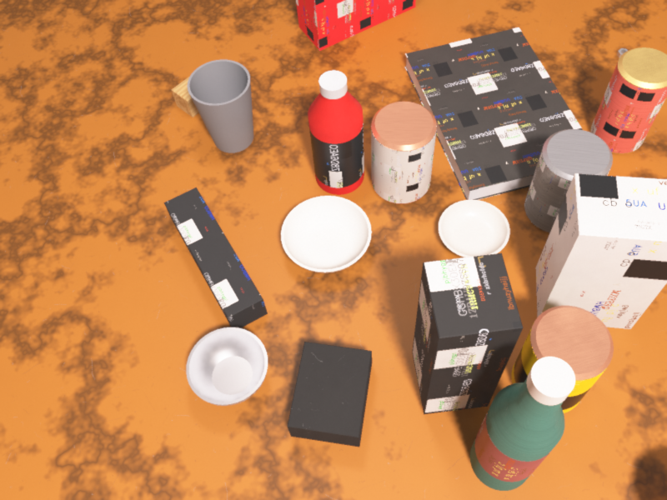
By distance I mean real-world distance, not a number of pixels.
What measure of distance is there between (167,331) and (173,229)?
0.454 feet

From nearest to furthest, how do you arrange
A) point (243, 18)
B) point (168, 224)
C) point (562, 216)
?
1. point (562, 216)
2. point (168, 224)
3. point (243, 18)

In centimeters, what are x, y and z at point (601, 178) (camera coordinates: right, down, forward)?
(24.8, -6.6, 61.8)

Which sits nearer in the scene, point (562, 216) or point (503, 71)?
point (562, 216)

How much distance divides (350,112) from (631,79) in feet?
1.057

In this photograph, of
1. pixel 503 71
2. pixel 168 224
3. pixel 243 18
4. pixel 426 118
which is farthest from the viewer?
pixel 243 18

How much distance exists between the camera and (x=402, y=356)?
728mm

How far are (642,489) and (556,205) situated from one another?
304 millimetres

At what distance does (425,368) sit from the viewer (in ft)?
2.073

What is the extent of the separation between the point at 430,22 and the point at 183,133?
40.5 cm

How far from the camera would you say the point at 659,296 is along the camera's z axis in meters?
0.749

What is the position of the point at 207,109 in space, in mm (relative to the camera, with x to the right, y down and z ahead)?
(-153, -170, 808)

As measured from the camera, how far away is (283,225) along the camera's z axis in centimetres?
78.9

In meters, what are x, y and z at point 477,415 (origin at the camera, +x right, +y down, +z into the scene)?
(0.148, 0.171, 0.690)

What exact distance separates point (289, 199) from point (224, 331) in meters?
0.206

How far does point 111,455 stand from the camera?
2.258 feet

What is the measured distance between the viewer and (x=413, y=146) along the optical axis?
740 millimetres

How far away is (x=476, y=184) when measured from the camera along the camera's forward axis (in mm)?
811

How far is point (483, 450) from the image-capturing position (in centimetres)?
59.8

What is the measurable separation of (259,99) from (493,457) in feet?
1.911

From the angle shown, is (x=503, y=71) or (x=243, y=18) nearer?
(x=503, y=71)

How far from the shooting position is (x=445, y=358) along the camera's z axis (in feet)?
1.856

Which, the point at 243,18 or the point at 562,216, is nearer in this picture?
the point at 562,216
